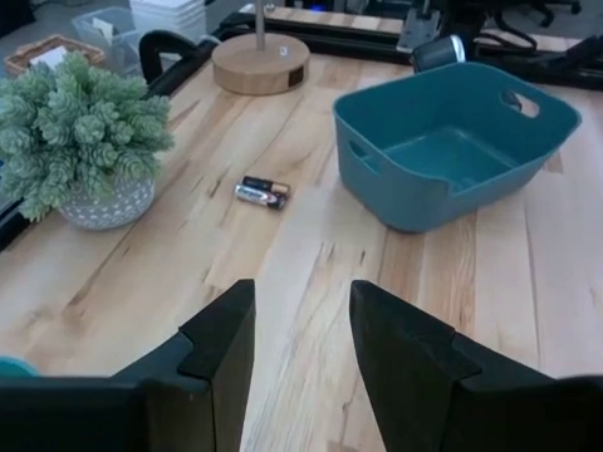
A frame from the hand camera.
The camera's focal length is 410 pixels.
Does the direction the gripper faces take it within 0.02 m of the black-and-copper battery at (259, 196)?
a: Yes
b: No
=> b: No
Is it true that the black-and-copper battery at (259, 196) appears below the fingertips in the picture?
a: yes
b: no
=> b: no
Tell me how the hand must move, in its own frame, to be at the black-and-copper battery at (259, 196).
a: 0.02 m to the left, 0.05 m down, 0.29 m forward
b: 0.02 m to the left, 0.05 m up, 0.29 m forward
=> a: 0.02 m to the left, 0.05 m down, 0.29 m forward
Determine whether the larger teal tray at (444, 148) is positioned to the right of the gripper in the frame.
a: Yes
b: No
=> a: Yes
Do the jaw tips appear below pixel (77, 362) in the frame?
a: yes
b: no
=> b: no
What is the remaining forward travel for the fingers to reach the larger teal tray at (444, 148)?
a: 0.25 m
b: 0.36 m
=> b: 0.36 m
